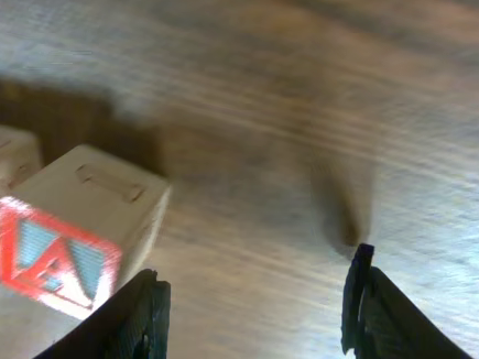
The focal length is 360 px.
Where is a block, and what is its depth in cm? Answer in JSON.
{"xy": [79, 216], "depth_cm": 8.6}
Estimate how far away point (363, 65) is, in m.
0.08
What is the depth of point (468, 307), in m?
0.10
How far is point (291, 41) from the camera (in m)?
0.08
